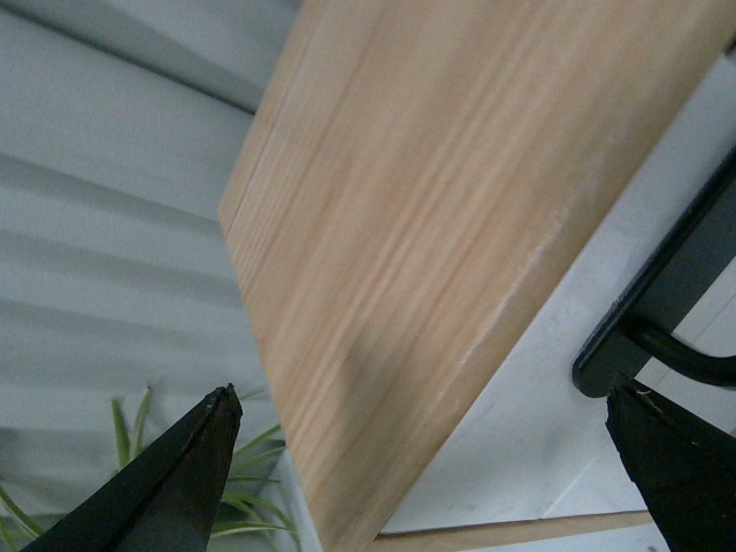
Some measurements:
left shift needed to align gripper with the handle at (680, 288)? Return a boolean.
false

What's the forward offset of the handle at (680, 288) from the fingertips along the tool axis?
approximately 2.6 cm

